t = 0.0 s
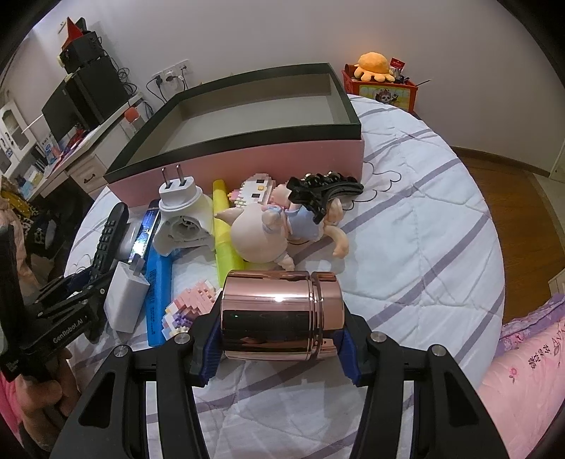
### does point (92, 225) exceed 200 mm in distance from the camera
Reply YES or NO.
YES

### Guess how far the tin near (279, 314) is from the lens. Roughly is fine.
86 mm

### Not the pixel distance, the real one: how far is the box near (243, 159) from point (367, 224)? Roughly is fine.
111 mm

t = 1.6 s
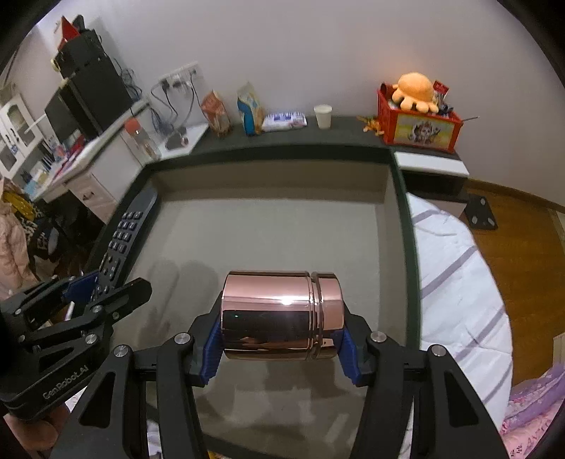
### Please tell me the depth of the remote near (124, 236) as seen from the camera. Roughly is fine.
130 mm

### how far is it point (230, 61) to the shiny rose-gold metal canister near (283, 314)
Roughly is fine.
1020 mm

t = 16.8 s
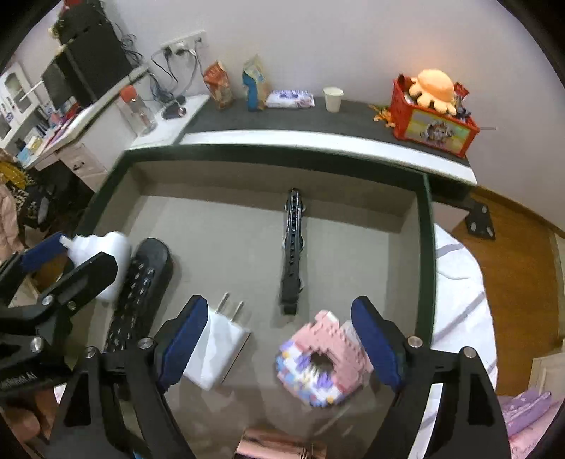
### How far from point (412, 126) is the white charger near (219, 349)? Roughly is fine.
819 mm

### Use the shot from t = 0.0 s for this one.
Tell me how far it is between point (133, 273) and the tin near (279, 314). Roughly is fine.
136 mm

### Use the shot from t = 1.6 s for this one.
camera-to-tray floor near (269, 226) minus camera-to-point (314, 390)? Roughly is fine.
79 mm

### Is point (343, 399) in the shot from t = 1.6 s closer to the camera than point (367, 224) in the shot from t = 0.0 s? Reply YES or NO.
YES

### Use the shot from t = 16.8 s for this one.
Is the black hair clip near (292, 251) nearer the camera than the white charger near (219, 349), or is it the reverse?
the white charger

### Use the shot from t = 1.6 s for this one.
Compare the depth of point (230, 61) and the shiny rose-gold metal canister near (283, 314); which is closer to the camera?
the shiny rose-gold metal canister near (283, 314)

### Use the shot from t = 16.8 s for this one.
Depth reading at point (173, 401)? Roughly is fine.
124 mm

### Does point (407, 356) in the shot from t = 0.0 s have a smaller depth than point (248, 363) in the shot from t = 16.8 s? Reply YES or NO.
YES

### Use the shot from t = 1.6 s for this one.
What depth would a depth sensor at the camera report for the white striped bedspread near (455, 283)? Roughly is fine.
136 mm

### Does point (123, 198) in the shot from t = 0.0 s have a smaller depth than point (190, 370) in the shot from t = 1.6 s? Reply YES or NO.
NO

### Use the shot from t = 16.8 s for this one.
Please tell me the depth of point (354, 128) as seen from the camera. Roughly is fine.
668 mm

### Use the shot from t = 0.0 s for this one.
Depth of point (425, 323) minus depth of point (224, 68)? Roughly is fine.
-722 mm

